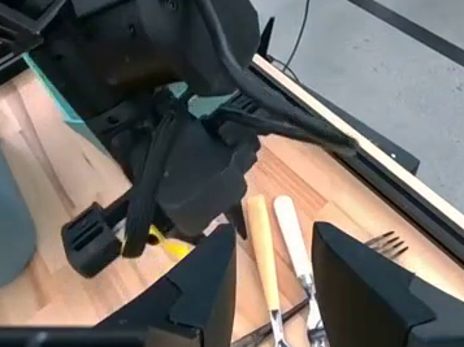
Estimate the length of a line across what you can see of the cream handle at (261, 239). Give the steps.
Physical size ≈ 10.8 cm
Endpoints: (254, 197), (274, 309)
Size in pixels = √((274 − 254)² + (309 − 197)²) = 114 px
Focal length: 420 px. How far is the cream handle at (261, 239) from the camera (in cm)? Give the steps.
Distance from the camera = focal length × physical size ÷ size in pixels = 420 × 10.8 ÷ 114 = 39.8 cm
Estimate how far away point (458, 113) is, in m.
1.425
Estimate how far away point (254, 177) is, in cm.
43.4
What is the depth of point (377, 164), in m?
0.403
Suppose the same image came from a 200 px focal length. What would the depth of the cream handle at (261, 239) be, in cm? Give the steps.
Distance from the camera = focal length × physical size ÷ size in pixels = 200 × 10.8 ÷ 114 = 18.9 cm
